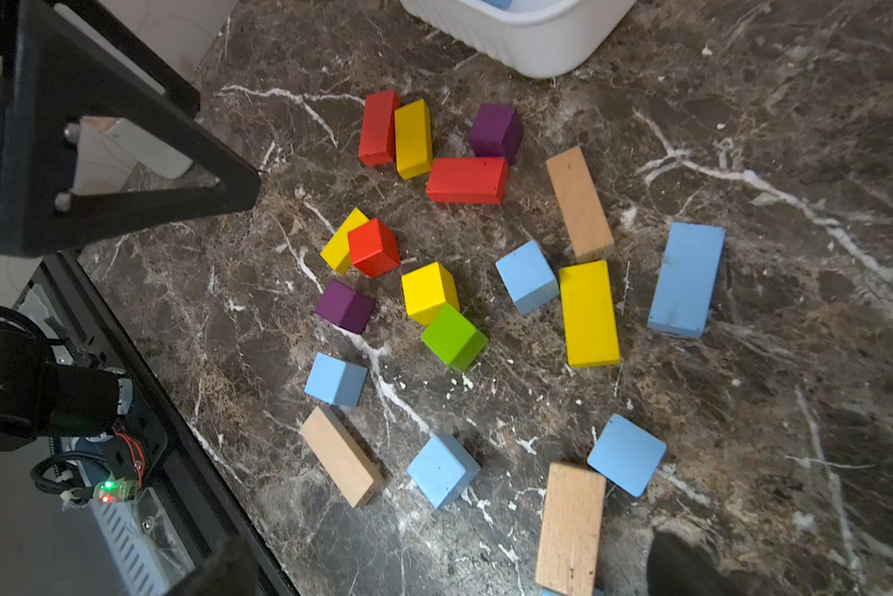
How far am I from the blue cube seen at column 442, row 471, measured at the fingertips, in centimetres? Number only.
=> 15.5
Is the gap between the fingertips and the tan plank seen at column 573, row 503 smaller than 31 centimeters?
=> Yes
